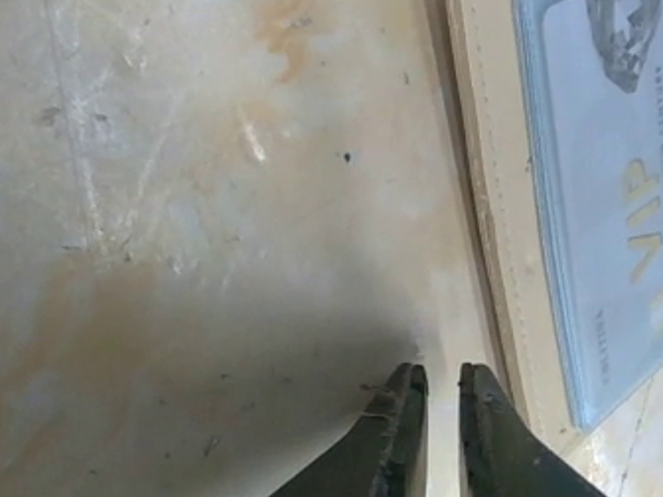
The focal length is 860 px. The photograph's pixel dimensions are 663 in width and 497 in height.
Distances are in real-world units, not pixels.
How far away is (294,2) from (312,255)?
37 mm

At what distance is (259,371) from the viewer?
0.434ft

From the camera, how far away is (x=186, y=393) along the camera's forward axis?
0.411 ft

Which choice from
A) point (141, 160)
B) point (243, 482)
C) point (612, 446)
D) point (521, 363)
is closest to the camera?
point (141, 160)

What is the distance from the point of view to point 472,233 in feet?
0.508

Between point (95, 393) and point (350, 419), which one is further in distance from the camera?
point (350, 419)

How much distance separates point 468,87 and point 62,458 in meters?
0.082

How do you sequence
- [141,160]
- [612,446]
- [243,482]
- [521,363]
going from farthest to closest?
[612,446] → [521,363] → [243,482] → [141,160]

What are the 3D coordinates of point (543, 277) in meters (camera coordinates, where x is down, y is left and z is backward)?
(0.006, -0.041, -0.161)

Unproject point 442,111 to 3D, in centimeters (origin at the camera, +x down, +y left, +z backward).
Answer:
(-2.3, -1.9, -14.4)

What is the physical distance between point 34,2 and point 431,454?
4.04 inches

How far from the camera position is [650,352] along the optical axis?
0.186 m

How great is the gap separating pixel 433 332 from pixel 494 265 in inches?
0.67

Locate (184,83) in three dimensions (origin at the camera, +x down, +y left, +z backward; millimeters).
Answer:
(-22, 19, -116)

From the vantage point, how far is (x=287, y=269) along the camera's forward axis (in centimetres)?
13.1

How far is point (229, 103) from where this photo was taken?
120mm

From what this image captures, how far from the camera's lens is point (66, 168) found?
10.9 centimetres

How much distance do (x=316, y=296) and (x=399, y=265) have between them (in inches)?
0.68

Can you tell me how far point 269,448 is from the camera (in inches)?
5.37

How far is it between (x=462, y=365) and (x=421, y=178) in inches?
1.53

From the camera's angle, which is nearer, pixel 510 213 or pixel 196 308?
pixel 196 308

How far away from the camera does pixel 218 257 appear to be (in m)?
0.124

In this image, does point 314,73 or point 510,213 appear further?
point 510,213
